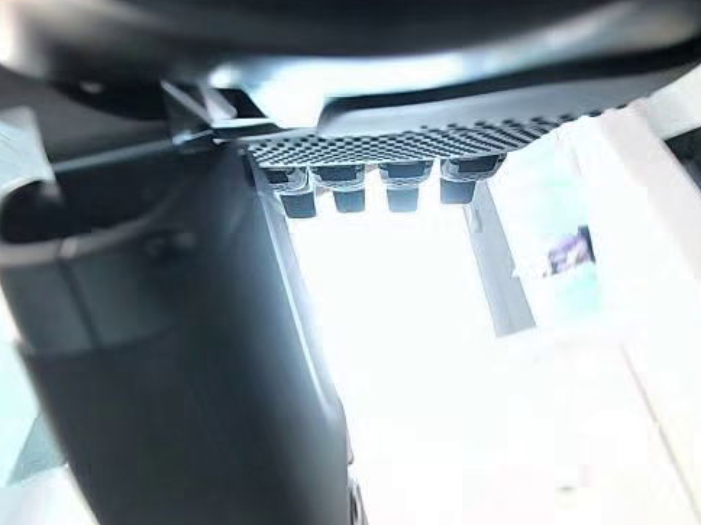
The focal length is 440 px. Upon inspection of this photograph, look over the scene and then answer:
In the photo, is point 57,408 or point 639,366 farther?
point 639,366

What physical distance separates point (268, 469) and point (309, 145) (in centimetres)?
4.8

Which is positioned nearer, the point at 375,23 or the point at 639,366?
the point at 375,23

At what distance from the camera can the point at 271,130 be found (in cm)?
6.4

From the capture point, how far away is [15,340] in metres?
0.048

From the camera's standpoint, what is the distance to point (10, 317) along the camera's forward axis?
0.047m

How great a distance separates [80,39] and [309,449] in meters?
0.059

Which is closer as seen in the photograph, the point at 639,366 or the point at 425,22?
the point at 425,22

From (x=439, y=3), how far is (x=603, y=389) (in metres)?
0.959

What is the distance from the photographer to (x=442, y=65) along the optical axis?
49 millimetres

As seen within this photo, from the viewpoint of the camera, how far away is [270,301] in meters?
0.061

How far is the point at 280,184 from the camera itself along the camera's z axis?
0.364 feet

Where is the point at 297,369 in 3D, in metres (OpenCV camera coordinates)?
(-0.008, 0.016, 0.065)

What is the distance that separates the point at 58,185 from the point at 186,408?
2.9 centimetres

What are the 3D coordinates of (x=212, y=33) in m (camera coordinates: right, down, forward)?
(-0.014, -0.023, 0.045)

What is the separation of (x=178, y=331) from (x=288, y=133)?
0.106 ft

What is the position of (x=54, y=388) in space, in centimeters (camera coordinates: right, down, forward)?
(-3.2, 1.4, 4.9)

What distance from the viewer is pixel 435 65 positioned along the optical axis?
4.9cm

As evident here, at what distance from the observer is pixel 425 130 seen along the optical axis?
66mm

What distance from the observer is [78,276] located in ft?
0.152
